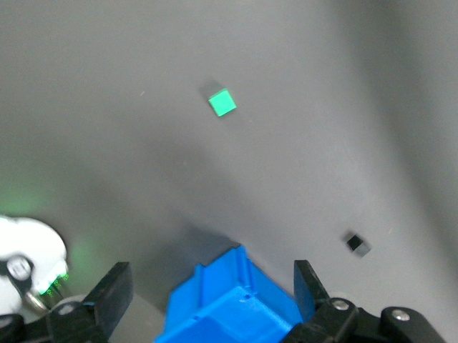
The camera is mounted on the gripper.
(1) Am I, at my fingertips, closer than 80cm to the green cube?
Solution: Yes.
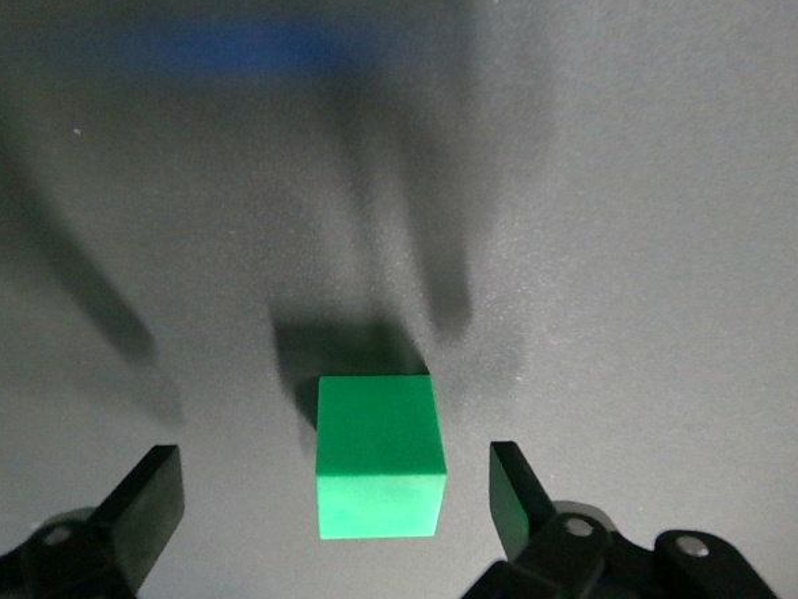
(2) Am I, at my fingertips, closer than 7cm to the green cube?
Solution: Yes.
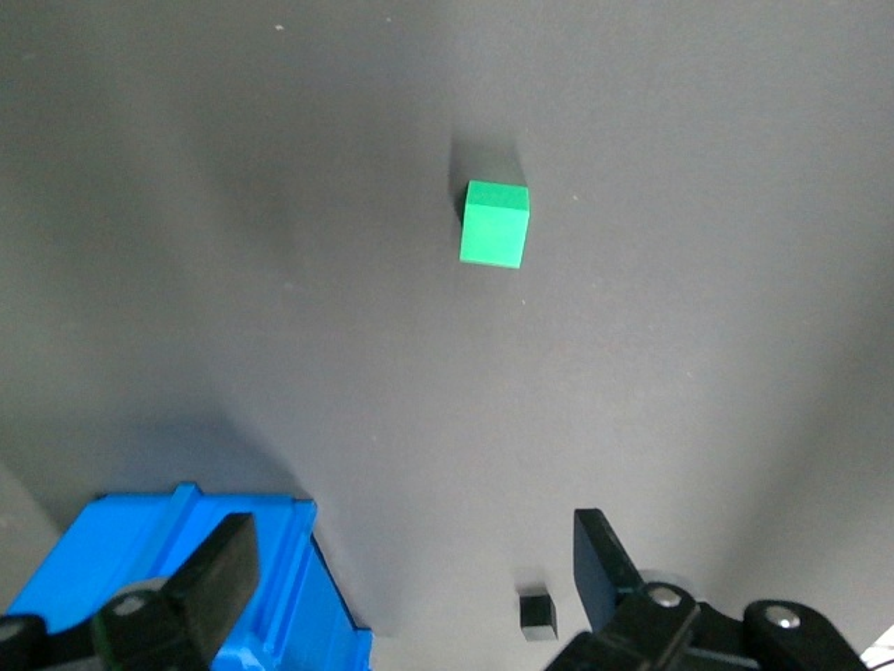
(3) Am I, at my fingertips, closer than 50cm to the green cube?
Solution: Yes.
